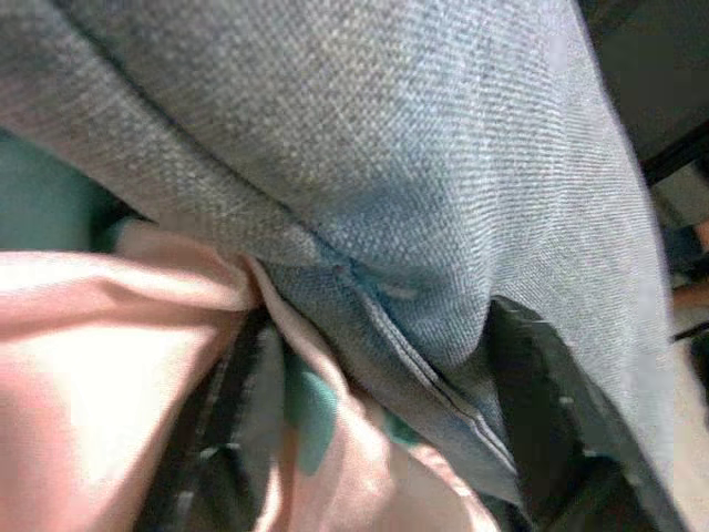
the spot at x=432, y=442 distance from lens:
4.6 inches.
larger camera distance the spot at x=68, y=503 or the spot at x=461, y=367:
The spot at x=461, y=367.
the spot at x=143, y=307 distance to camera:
3.2 inches.
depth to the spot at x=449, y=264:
3.0 inches.
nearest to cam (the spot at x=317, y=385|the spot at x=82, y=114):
The spot at x=82, y=114.
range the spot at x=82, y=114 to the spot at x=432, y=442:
4.1 inches.
